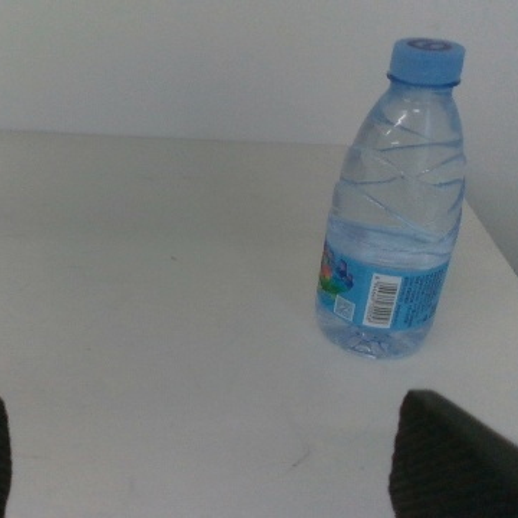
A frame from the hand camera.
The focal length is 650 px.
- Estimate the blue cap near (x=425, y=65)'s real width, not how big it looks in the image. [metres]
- ~0.030 m
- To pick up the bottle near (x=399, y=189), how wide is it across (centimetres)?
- ~5.9 cm
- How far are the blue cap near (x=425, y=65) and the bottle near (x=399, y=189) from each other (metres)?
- ~0.058 m
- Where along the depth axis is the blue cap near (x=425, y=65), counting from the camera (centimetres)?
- ~29.0 cm
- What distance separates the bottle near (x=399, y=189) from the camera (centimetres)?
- ~31.5 cm
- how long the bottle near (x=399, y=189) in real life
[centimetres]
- ~16.6 cm
